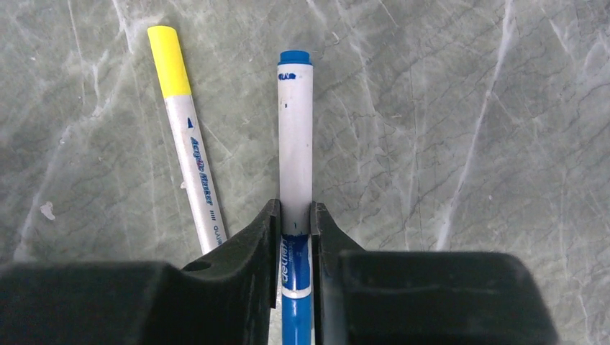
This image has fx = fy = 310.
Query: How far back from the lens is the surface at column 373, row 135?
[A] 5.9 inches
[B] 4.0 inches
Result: A
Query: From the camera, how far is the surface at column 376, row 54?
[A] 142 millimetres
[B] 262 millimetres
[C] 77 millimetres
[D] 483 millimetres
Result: A
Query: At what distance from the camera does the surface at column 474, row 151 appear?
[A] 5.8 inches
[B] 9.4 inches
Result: A
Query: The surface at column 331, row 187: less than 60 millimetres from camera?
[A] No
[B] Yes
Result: A
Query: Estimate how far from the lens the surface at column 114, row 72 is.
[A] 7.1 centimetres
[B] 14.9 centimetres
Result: B
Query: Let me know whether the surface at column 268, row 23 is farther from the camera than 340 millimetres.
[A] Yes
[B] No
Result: B
